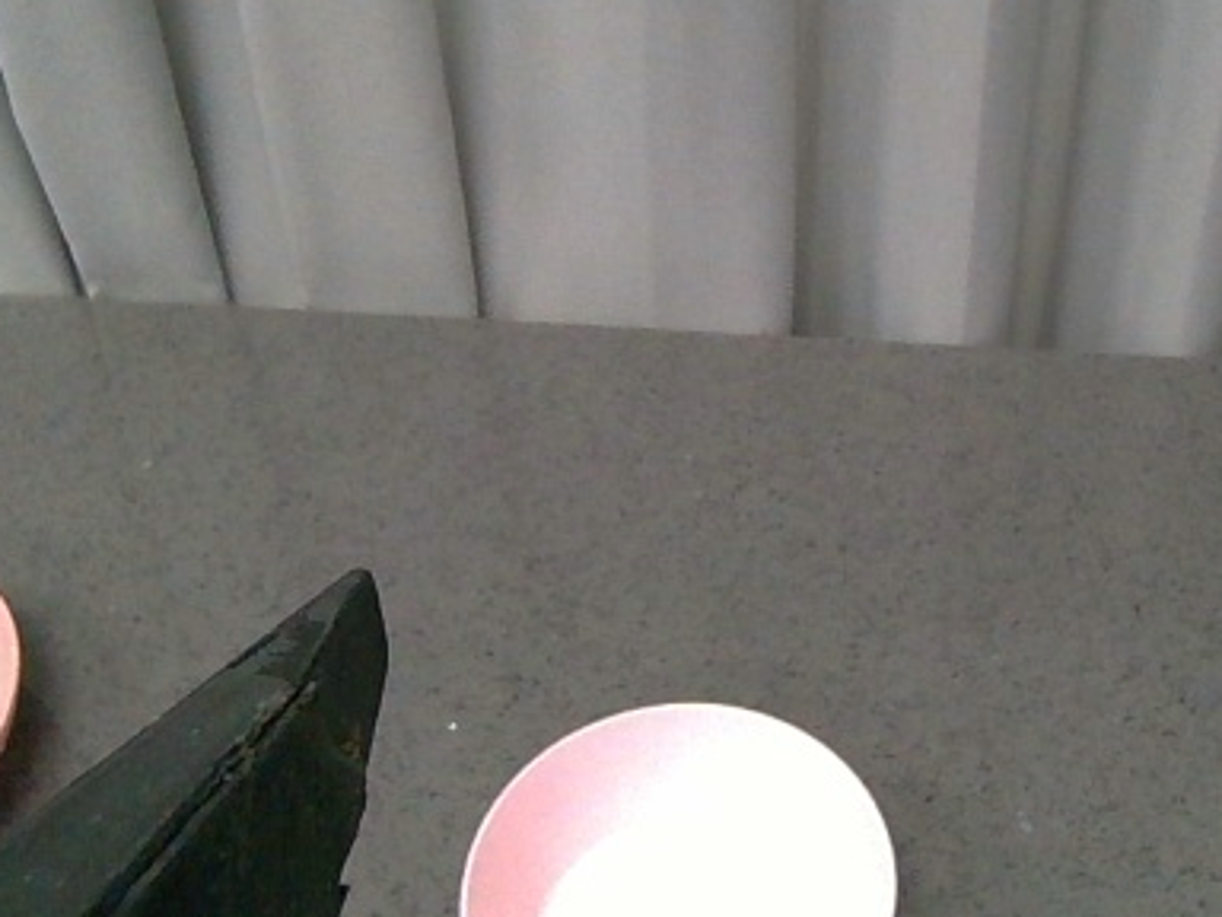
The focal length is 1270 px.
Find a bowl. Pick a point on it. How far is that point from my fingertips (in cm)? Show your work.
Where the fingertips would meet: pixel (874, 602), depth ≈ 10.0 cm
Bowl: pixel (679, 877), depth ≈ 40.9 cm
Ahead = object depth − fingertip depth = 40.9 − 10.0 = 30.9 cm
Right of the fingertips ≈ -3.9 cm
Down from the fingertips ≈ 15.9 cm
Total distance = √(ahead² + right² + down²) = √(30.9² + (-3.9)² + 15.9²) = 35.0 cm
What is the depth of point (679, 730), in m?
0.414
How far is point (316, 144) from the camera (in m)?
0.650
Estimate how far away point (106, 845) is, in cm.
6.9
